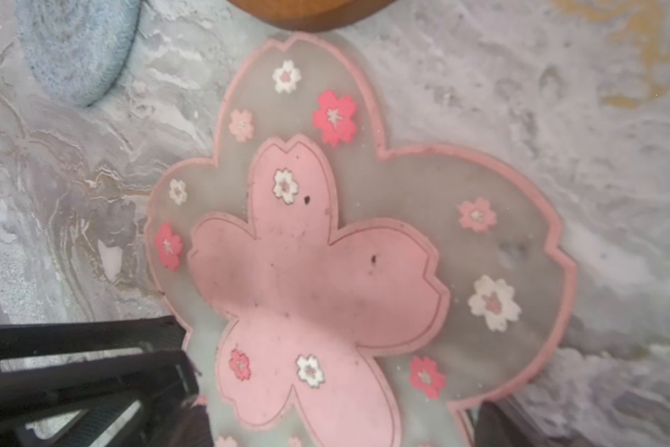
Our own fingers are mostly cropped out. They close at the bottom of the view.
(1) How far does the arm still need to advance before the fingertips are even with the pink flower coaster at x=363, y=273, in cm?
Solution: Something like 2.8 cm.
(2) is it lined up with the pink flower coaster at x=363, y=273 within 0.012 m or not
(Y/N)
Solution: N
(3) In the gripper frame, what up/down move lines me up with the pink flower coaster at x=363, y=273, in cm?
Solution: It's 2.4 cm up in the gripper's frame.
